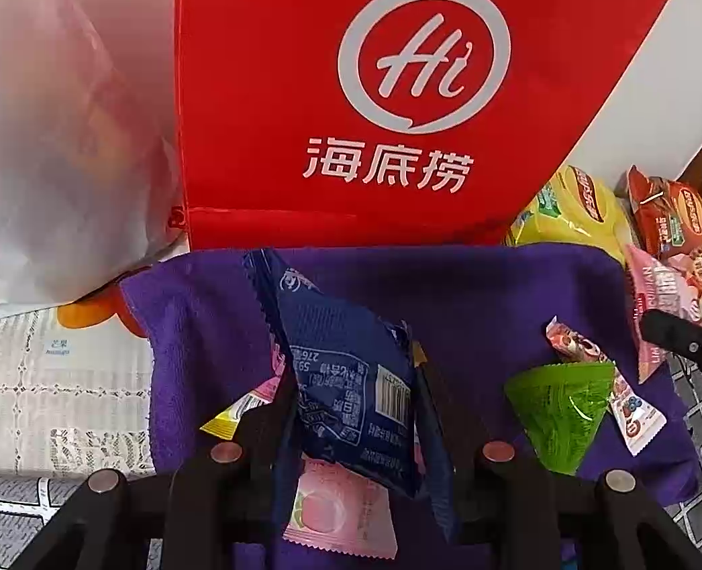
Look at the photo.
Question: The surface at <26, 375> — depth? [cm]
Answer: 18.2 cm

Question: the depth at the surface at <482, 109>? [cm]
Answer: 19.3 cm

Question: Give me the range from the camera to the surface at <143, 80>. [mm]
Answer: 224 mm

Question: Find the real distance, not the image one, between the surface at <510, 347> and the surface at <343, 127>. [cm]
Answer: 18.3 cm

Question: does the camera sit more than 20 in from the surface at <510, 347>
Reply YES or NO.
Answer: NO

